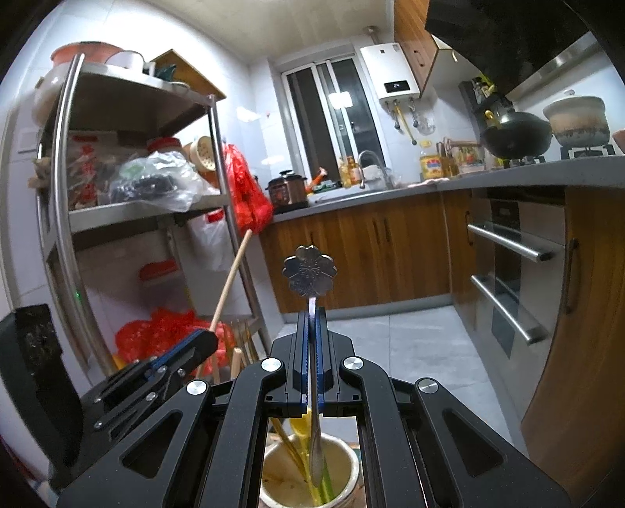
Estimate how far the spot at [357, 245] lies from the spot at [169, 108] in the physical scene.
Options: 0.85 m | 1.22 m
1.22 m
camera to the spot at [192, 262] distance pls
Options: 0.98 m | 0.50 m
0.98 m
how much deeper in the frame is the spot at [189, 140] than the spot at [165, 134]
Options: 0.52 m | 0.29 m
0.29 m
Need the closer of the spot at [431, 69] and the spot at [169, 108] to the camera.
Options: the spot at [431, 69] | the spot at [169, 108]
the spot at [169, 108]
Quick one: depth of the spot at [357, 245]?
Options: 5.01 m | 1.45 m | 2.19 m | 3.31 m
1.45 m
Please tell me the depth of the spot at [257, 192] as seen from the camera.
Options: 1.37 m | 2.14 m
1.37 m
How far does the spot at [431, 69] sit from the spot at [165, 134]?
Options: 0.98 m | 3.70 m | 1.52 m | 2.37 m
1.52 m
